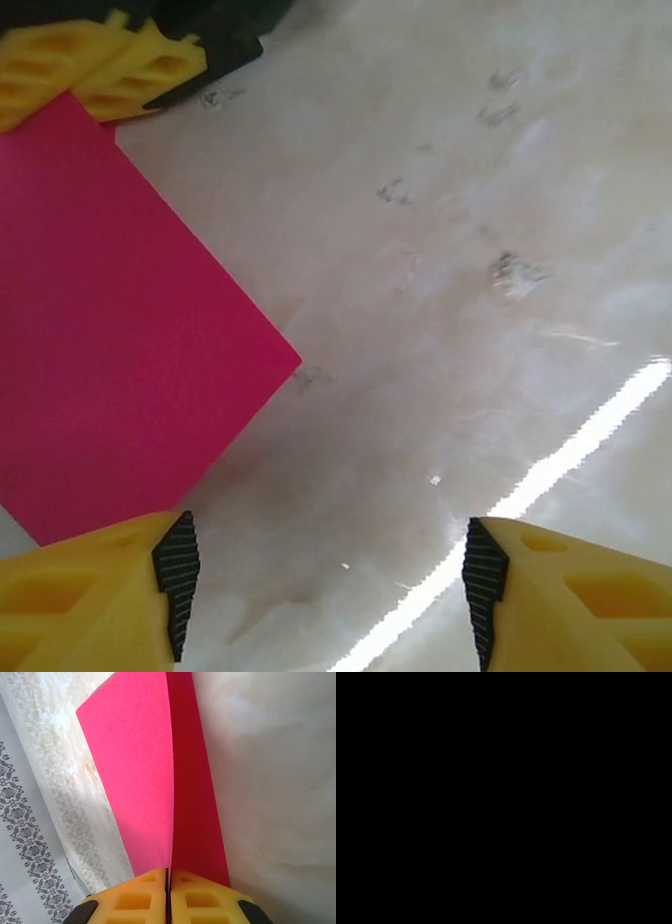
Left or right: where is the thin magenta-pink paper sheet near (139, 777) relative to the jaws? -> Left.
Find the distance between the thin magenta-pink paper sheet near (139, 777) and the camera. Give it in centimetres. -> Approx. 10.1 centimeters.
